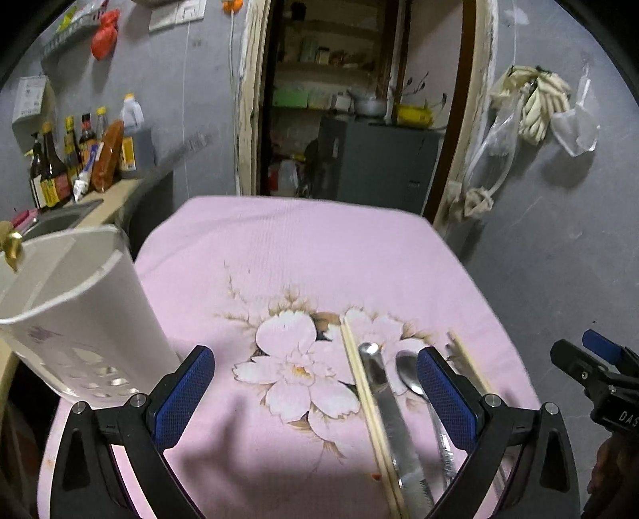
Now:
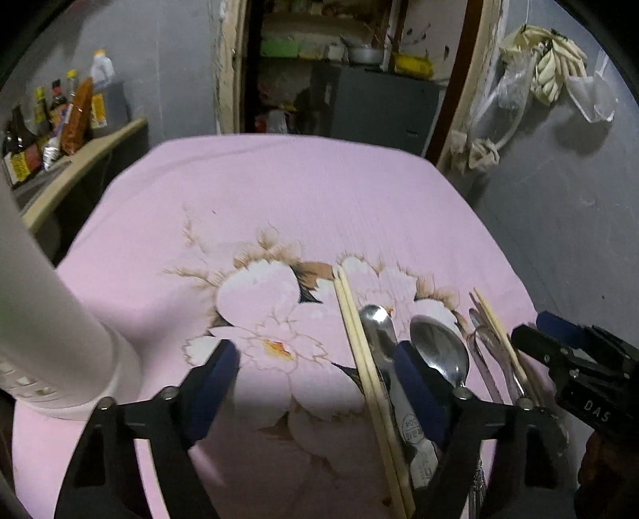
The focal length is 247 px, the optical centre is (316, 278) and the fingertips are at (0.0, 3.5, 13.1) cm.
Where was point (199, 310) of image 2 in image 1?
[243, 344]
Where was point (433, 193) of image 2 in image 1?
[423, 251]
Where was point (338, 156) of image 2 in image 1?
[345, 221]
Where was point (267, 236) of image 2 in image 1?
[291, 292]
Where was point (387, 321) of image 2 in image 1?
[377, 353]
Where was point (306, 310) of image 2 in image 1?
[321, 346]
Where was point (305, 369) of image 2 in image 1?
[320, 384]
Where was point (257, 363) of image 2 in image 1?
[287, 380]
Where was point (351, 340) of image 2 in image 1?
[351, 366]
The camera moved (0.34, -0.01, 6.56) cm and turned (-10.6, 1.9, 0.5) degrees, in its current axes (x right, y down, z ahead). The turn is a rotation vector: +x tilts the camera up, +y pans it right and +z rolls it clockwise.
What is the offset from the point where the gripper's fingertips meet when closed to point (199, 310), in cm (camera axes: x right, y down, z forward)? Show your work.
Same point in image 1: (243, 344)
Lens distortion: too large to triangulate
Depth by eye ≈ 13.7 cm
Right of the camera ≈ -7.1 cm
Down from the camera ≈ 2.0 cm
Offset = (right, down, depth) - fingertips = (-7.1, 2.0, 13.7) - (0.0, 3.5, 13.1) = (-7.1, -1.5, 0.6) cm
Is that point where the fingertips would close? no
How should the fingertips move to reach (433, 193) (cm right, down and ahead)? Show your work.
Same point in image 1: (423, 251)
Lens distortion: too large to triangulate
Depth by eye ≈ 27.7 cm
Right of the camera ≈ 15.0 cm
Down from the camera ≈ -10.8 cm
Offset = (right, down, depth) - fingertips = (15.0, -10.8, 27.7) - (0.0, 3.5, 13.1) = (15.0, -14.3, 14.6) cm
Is that point where the fingertips would close? no
